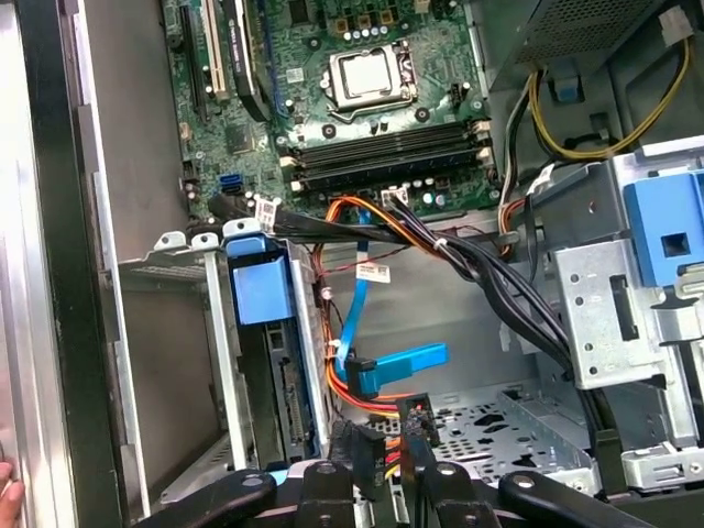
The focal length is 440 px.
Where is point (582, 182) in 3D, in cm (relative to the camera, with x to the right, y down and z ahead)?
(11.7, -4.5, 21.9)

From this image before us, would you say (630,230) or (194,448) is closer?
(630,230)

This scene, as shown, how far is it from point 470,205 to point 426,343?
11.4 centimetres

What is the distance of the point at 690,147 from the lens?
0.184m

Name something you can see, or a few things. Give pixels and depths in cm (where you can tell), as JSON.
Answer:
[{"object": "disk", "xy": [261, 292], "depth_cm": 19.8}, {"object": "black connector", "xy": [426, 407], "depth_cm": 20.5}, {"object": "blue flat data cable", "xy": [403, 366]}]

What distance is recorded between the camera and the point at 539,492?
3.91 inches

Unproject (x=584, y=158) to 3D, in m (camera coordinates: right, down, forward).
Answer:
(0.160, -0.076, 0.295)

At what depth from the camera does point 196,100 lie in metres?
0.342

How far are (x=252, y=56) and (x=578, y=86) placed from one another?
0.257 metres

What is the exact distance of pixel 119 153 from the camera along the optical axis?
25.5 cm

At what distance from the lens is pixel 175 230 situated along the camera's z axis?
12.29 inches

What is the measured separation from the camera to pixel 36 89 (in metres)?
0.190

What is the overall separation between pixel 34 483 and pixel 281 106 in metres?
0.369

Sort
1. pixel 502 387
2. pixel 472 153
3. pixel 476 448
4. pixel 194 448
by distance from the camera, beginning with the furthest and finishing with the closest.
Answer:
pixel 502 387 > pixel 472 153 > pixel 194 448 > pixel 476 448

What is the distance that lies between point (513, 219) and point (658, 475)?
0.591ft

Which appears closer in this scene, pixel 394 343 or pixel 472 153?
pixel 472 153

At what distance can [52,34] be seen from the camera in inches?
7.57

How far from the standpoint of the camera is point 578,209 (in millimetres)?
229
